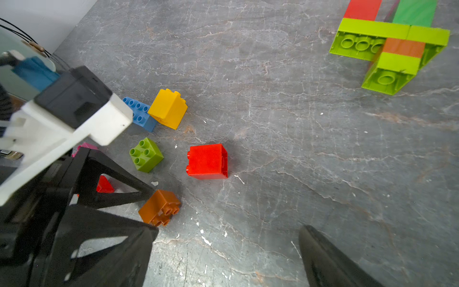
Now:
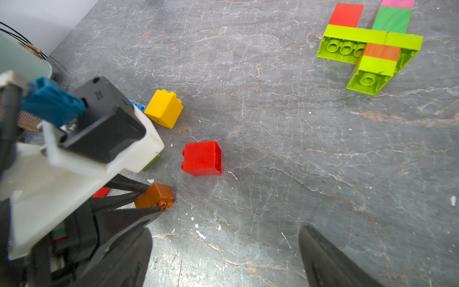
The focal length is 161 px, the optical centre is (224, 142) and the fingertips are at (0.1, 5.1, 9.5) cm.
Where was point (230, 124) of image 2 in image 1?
[236, 125]
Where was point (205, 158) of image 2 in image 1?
[211, 161]
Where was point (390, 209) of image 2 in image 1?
[411, 219]
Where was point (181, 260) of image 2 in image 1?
[186, 267]
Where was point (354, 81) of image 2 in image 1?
[371, 79]
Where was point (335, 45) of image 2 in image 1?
[350, 40]
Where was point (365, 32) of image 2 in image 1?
[385, 26]
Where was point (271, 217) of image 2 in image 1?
[280, 224]
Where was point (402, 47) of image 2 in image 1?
[427, 42]
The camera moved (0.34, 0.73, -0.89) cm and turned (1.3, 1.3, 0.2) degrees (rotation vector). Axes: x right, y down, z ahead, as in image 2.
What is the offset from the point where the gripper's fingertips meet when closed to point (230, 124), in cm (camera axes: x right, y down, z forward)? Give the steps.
Same point in image 1: (236, 125)
Lens distortion: small
With the camera's turn undone = (236, 125) rotated by (-1.3, -1.3, -0.2) degrees = (232, 129)
Parallax in y = 129 - 124 = 5 px, too small to triangulate
Estimated depth: about 22.7 cm
Right of the camera = (x - centre x) * depth / focal length = (230 - 224) * 22.7 / 161 = 0.8 cm
Down from the camera = (y - centre y) * depth / focal length = (124 - 142) * 22.7 / 161 = -2.5 cm
Offset = (right, down, depth) - fingertips = (0.8, -2.5, 22.7) - (0.1, 5.1, 9.5) = (0.7, -7.6, 13.2) cm
Between the fingers? no
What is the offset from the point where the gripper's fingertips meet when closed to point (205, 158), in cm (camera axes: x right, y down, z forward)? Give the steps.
Same point in image 1: (211, 161)
Lens distortion: small
With the camera's turn undone = (211, 161) rotated by (-1.3, -1.3, -0.2) degrees = (207, 165)
Parallax in y = 165 - 158 = 7 px, too small to triangulate
Estimated depth: about 18.3 cm
Right of the camera: about -2.2 cm
Down from the camera: about 1.6 cm
Offset = (right, down, depth) - fingertips = (-2.2, 1.6, 18.3) - (0.1, 5.1, 9.5) = (-2.3, -3.5, 8.8) cm
Between the fingers? no
